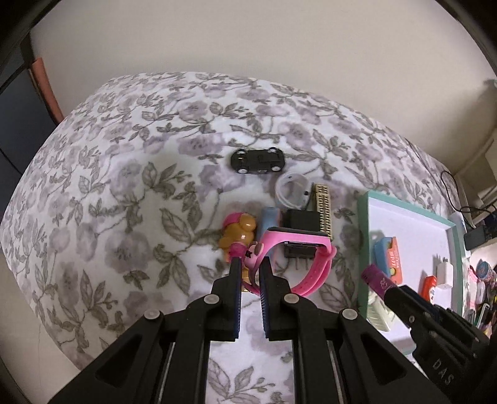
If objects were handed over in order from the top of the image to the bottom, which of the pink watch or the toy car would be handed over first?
the toy car
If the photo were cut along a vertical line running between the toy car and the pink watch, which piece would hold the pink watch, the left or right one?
right
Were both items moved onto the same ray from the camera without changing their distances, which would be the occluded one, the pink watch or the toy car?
the toy car
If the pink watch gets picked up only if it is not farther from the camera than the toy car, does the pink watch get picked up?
yes
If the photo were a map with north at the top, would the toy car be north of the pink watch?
yes
